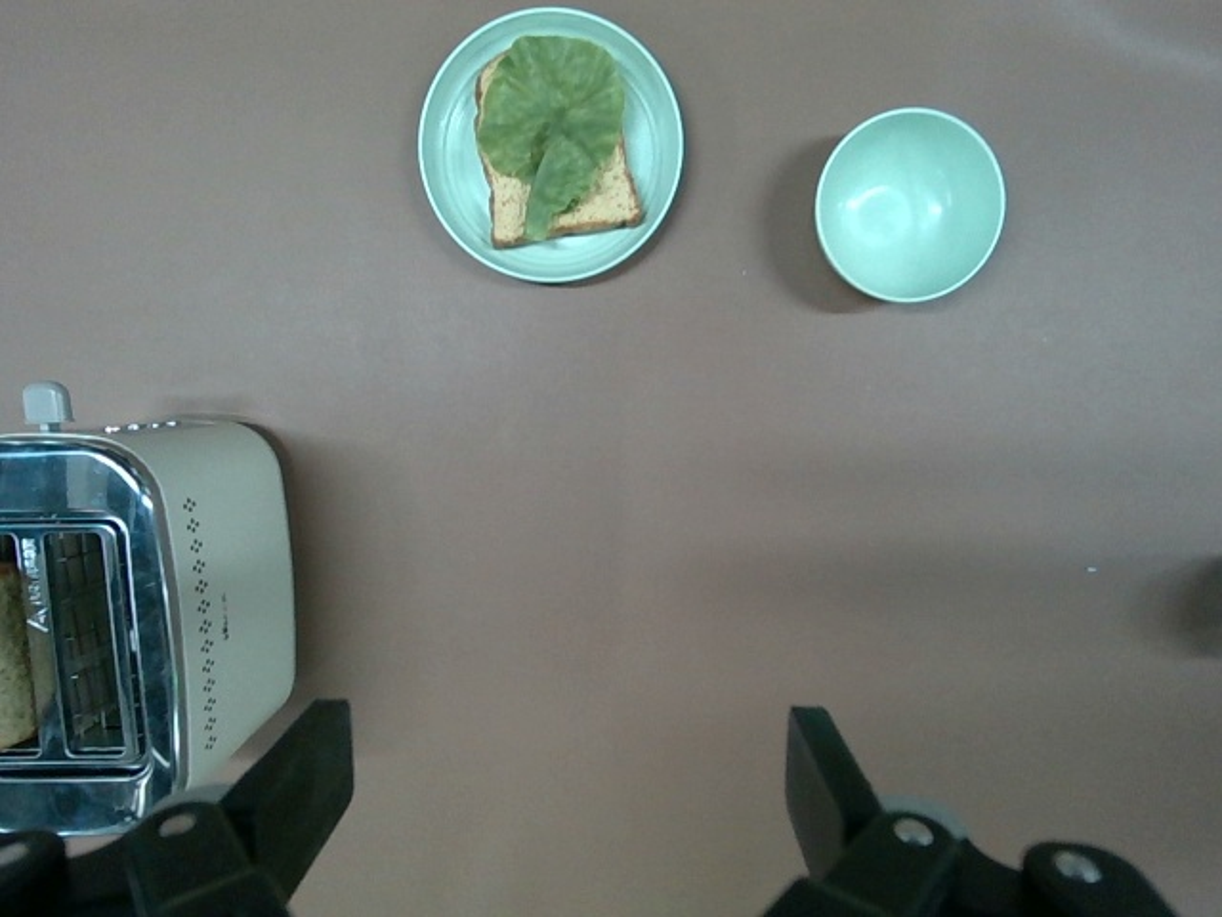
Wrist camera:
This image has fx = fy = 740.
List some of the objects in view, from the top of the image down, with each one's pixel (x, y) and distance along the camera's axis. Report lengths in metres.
- green lettuce leaf: [554, 106]; 0.542 m
- mint green plate: [455, 186]; 0.567 m
- bread slice: [613, 201]; 0.555 m
- mint green bowl: [911, 203]; 0.563 m
- white and chrome toaster: [147, 604]; 0.438 m

